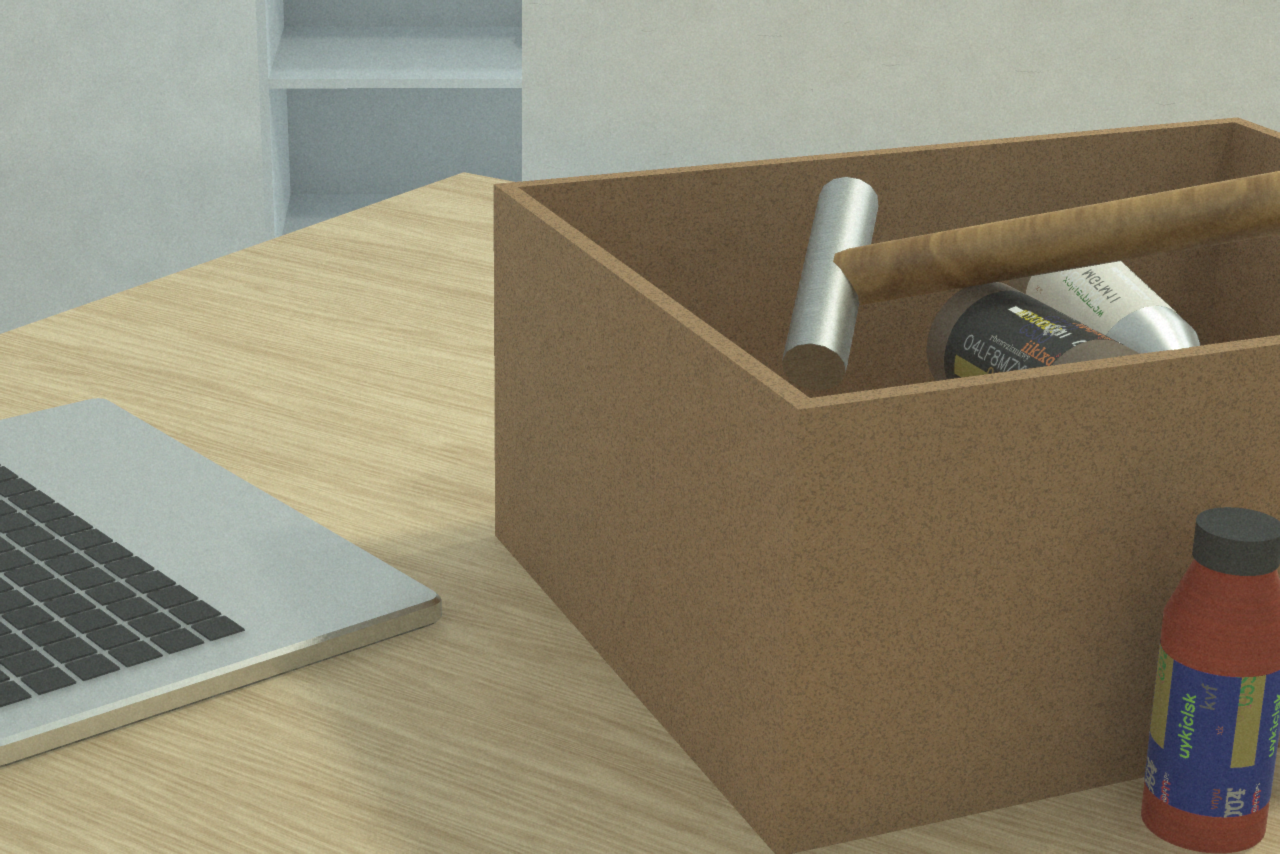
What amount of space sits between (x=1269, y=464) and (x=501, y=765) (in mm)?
308

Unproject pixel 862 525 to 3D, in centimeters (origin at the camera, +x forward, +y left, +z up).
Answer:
(76.6, -7.6, -3.3)

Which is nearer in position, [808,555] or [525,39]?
[808,555]

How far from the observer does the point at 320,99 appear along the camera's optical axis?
249.8 cm

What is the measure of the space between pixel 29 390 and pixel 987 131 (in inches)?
26.62

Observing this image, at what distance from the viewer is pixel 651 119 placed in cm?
168.5

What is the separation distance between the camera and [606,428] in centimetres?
90.5

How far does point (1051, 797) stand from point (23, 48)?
8.631ft

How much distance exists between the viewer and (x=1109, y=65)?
1.482m

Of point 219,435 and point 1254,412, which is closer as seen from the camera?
point 1254,412

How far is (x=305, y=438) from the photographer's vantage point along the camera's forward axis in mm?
1169

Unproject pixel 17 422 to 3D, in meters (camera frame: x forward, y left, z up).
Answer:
(1.150, 0.317, 0.002)

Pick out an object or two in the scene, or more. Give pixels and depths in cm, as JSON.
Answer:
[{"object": "hammer", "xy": [993, 254], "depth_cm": 93.7}]

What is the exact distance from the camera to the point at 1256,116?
1439 mm

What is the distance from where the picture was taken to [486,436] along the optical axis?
1.177 meters

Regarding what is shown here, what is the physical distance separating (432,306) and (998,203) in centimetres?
41.4

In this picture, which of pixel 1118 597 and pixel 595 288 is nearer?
pixel 1118 597

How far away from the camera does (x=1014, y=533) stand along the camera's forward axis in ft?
2.602
